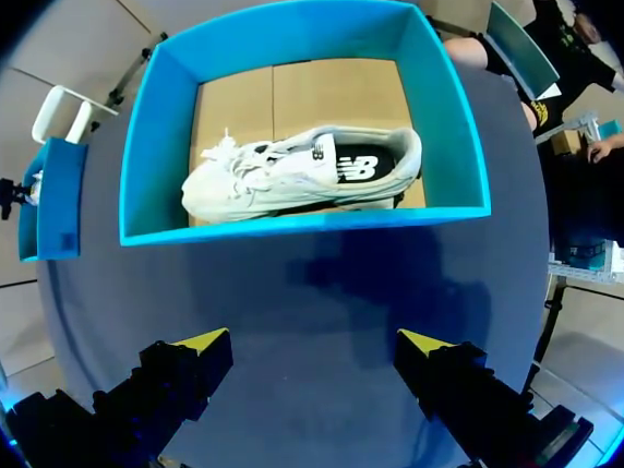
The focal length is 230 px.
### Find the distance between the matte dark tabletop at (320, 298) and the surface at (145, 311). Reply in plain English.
distance from the matte dark tabletop at (320, 298) to the surface at (145, 311) is roughly 13.1 inches

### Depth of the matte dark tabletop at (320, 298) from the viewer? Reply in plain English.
The range from the camera to the matte dark tabletop at (320, 298) is 12.2 inches.

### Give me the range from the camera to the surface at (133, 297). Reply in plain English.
The surface at (133, 297) has a depth from the camera of 13.2 inches.

